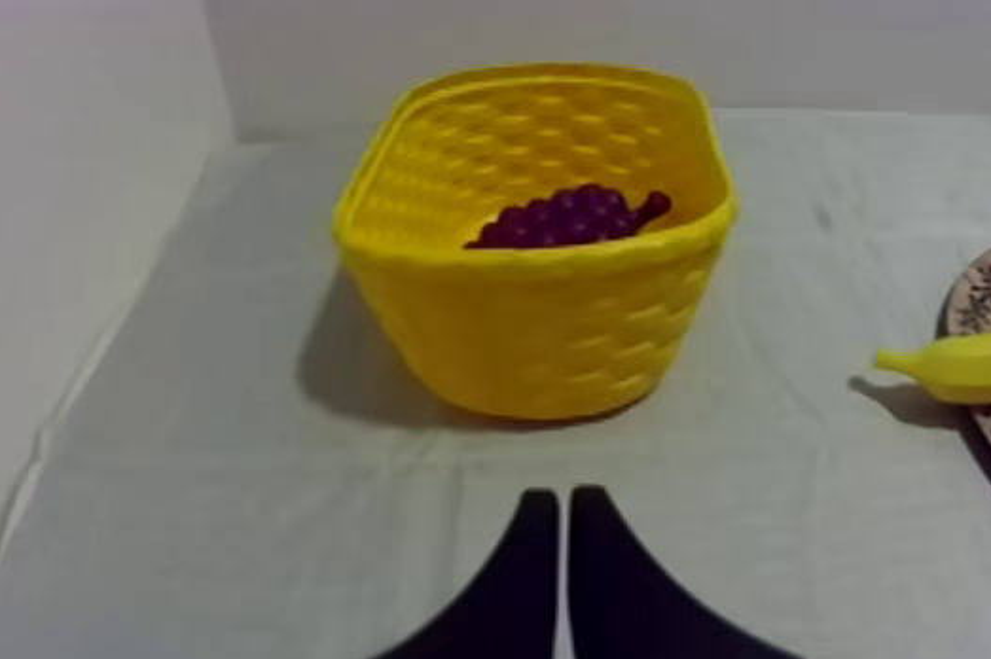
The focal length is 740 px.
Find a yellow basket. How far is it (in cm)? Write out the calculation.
Location: (537, 332)
Edges: (340, 242), (720, 242)
Apparent span = 720 - 340 = 380 px
True span ~ 17.1 cm
Distance = focal length * true span / apparent span = 740 * 17.1 / 380 = 33.3 cm
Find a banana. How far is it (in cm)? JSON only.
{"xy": [978, 370], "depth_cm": 33.3}
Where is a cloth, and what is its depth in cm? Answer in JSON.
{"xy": [271, 500], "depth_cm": 35.6}
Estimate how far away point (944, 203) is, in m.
0.521
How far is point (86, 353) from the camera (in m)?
0.450
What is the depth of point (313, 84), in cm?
65.9
